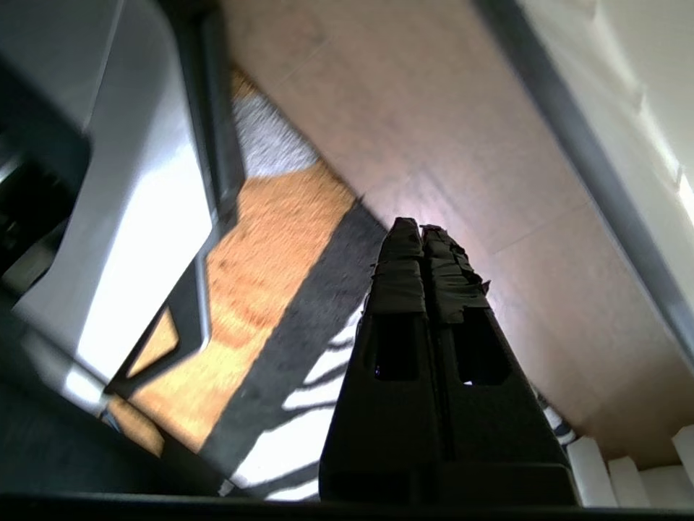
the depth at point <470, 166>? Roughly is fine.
0.53 meters.

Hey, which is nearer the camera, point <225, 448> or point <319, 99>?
Point <319, 99>.

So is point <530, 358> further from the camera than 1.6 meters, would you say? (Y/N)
N.

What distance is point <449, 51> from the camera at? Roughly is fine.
0.46 meters.

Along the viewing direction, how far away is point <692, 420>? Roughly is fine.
0.70 meters.

